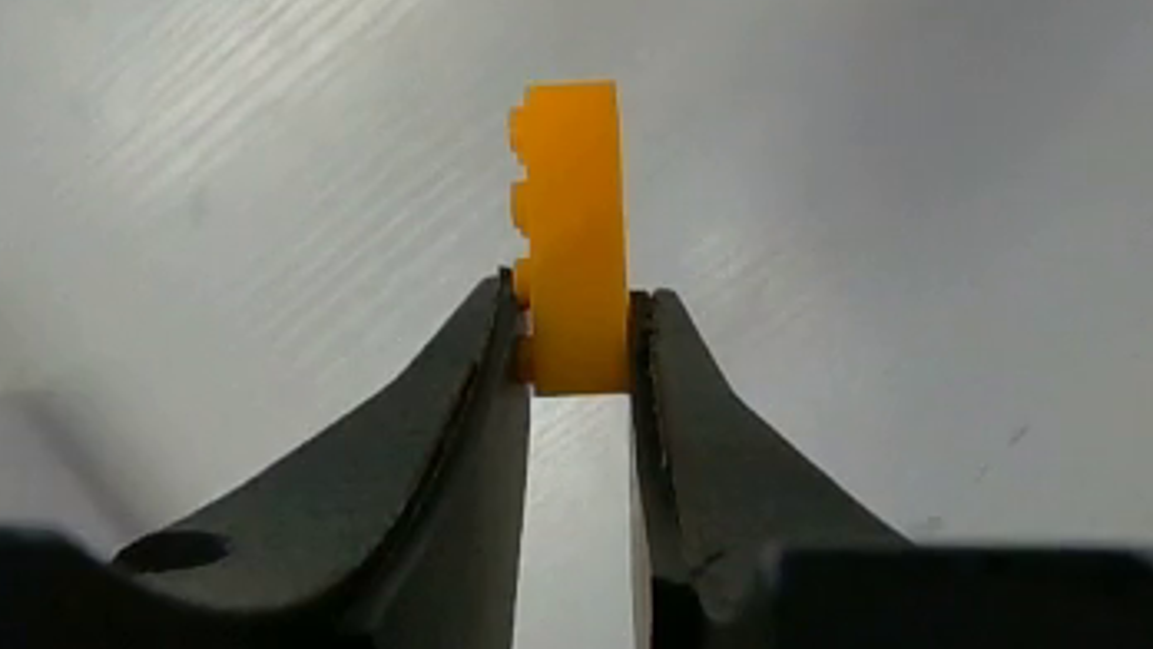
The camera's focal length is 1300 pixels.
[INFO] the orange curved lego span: 1.3in.
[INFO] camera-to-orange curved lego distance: 5.5in.
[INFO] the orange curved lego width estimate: 0.4in.
